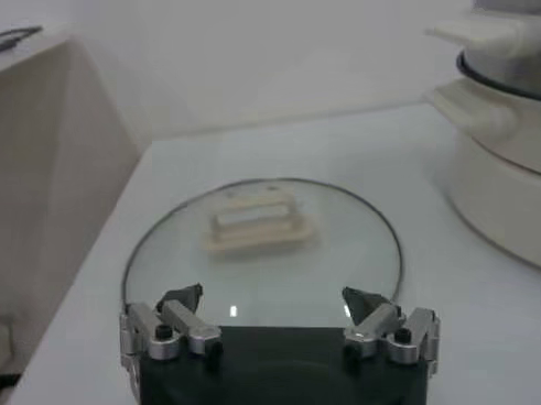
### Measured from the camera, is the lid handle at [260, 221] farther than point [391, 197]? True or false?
False

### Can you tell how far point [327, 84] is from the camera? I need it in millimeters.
625 millimeters

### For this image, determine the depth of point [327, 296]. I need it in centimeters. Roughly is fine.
32 centimeters

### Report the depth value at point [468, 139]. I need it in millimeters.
345 millimeters

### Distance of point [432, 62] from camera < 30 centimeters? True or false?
False

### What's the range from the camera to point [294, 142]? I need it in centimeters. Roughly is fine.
58 centimeters

